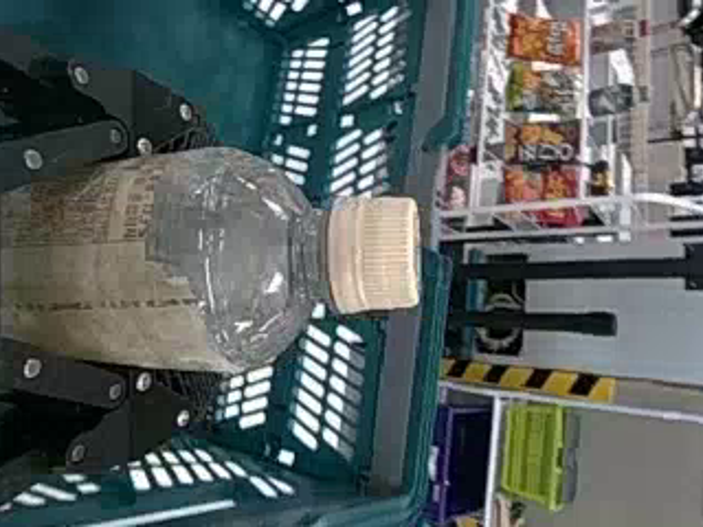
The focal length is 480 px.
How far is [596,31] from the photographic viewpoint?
3.636 feet

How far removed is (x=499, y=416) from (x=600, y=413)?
43.4cm

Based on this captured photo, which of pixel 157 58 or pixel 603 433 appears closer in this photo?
pixel 157 58

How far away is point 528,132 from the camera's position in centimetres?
135.4

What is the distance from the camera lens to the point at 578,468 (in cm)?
174.3

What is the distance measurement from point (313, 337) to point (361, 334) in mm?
51

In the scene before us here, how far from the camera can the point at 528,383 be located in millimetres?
1939

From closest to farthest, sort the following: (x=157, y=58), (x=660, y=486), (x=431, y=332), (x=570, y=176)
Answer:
(x=431, y=332) → (x=157, y=58) → (x=570, y=176) → (x=660, y=486)

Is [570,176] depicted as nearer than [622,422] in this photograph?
Yes

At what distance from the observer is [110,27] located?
1.331ft

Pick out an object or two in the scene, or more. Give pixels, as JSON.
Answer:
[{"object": "bottle", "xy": [249, 258]}]

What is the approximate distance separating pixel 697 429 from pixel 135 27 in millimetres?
1921

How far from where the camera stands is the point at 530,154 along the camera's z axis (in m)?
1.350

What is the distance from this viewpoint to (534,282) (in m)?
2.056

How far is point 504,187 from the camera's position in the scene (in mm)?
1336

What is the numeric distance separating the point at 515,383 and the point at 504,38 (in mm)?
1342

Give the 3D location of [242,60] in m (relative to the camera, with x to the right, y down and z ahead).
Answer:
(-0.110, -0.208, 0.499)

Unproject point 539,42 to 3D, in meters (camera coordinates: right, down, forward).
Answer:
(0.566, -0.667, 1.380)
